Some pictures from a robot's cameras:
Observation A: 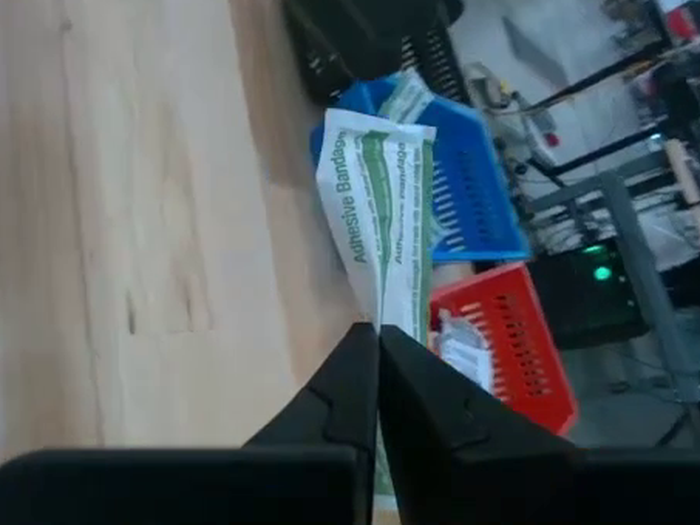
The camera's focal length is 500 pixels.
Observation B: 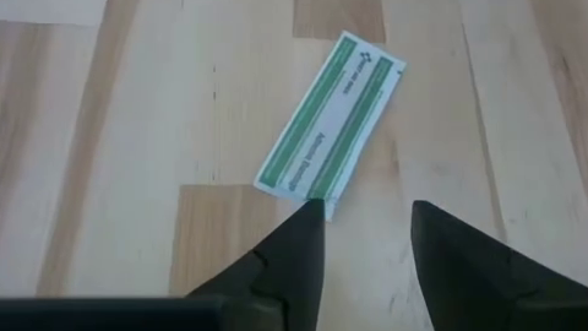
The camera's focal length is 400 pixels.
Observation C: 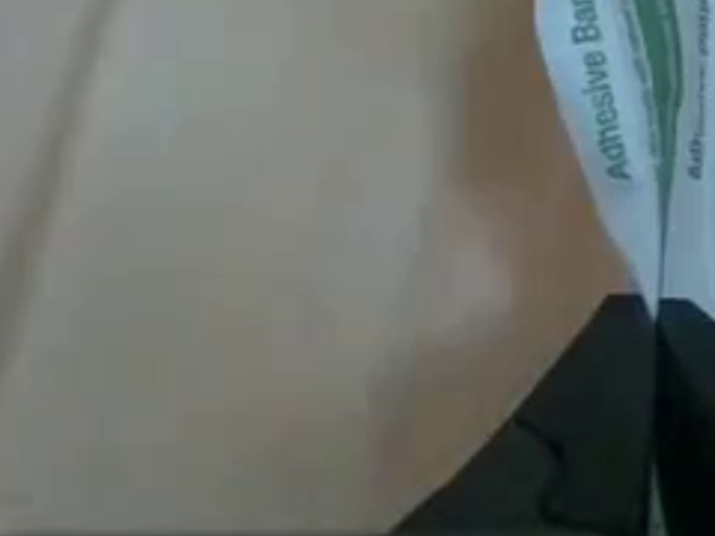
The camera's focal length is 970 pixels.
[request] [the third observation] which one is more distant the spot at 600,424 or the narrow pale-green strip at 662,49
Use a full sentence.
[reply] From the camera's viewpoint, the farther of the spot at 600,424 and the narrow pale-green strip at 662,49 is the narrow pale-green strip at 662,49.
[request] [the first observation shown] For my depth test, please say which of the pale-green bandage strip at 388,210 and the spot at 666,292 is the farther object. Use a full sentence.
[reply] In terms of distance to the camera, between the pale-green bandage strip at 388,210 and the spot at 666,292 the larger belongs to the spot at 666,292.
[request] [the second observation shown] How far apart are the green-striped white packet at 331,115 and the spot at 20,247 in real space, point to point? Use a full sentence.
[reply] The green-striped white packet at 331,115 and the spot at 20,247 sit about 0.13 m from each other.
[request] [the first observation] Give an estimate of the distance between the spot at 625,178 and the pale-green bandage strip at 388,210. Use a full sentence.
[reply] Measured in 3D, the distance from the spot at 625,178 to the pale-green bandage strip at 388,210 is 3.22 m.
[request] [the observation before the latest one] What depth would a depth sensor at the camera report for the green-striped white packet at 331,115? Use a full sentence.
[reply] The range from the camera to the green-striped white packet at 331,115 is 0.18 m.
